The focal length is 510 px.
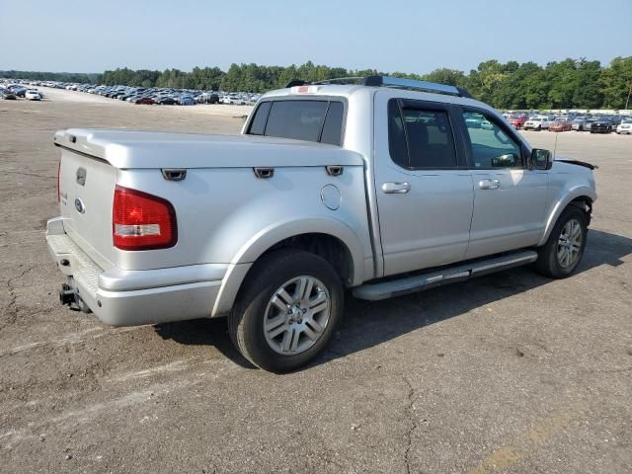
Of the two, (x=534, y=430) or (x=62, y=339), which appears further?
(x=62, y=339)

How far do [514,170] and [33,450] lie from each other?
4255mm

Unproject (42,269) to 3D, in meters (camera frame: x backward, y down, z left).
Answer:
(-5.13, 0.32, 2.74)

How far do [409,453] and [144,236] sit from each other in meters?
1.79

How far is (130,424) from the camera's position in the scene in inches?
111

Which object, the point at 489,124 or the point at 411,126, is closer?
the point at 411,126

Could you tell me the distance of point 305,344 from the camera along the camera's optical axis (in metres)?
3.44

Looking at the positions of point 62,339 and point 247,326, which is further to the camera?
point 62,339

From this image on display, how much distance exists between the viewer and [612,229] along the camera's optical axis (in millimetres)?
8172

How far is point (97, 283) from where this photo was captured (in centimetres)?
288

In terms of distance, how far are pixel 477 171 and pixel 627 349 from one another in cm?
181

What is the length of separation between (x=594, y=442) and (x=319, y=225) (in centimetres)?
198

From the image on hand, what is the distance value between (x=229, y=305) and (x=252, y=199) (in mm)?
642

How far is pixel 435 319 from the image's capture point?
4.36 meters

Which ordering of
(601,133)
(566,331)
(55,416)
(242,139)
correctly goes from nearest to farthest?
1. (55,416)
2. (242,139)
3. (566,331)
4. (601,133)

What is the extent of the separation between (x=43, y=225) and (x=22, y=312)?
3.11 m

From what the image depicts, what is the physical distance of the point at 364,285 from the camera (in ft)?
12.6

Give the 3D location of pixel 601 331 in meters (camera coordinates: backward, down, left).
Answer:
(-4.27, 0.79, -2.39)

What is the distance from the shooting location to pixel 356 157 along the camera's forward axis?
139 inches

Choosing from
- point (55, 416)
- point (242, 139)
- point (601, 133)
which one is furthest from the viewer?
point (601, 133)

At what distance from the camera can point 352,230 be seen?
3.46m

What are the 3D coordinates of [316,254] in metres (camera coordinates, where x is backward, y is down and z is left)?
(-3.64, 0.12, 0.00)

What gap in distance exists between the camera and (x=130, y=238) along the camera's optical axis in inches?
106
